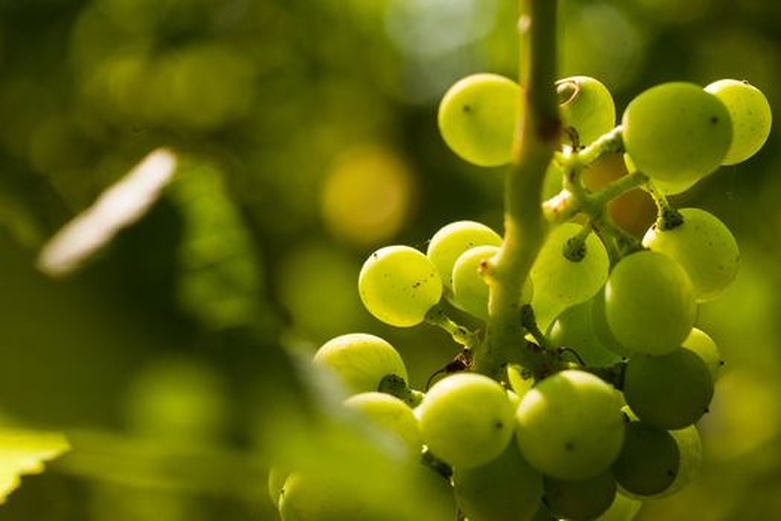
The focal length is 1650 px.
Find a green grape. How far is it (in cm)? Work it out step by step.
Pixel: (570, 424)
Edges: (539, 468), (603, 381)
Apparent span = √((603 − 539)² + (468 − 381)²) = 108 px
True span ≈ 1.4 cm
Depth = focal length × true span / apparent span = 1650 × 1.4 / 108 = 21.4 cm
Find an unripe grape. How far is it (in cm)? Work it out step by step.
Pixel: (677, 133)
Edges: (624, 127), (731, 139)
Apparent span = √((731 − 624)² + (139 − 127)²) = 108 px
True span ≈ 1.4 cm
Depth = focal length × true span / apparent span = 1650 × 1.4 / 108 = 21.4 cm
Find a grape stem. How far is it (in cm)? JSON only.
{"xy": [664, 209], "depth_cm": 23.6}
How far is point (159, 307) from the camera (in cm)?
16.3
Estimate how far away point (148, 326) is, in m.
0.160
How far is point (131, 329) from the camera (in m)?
0.160
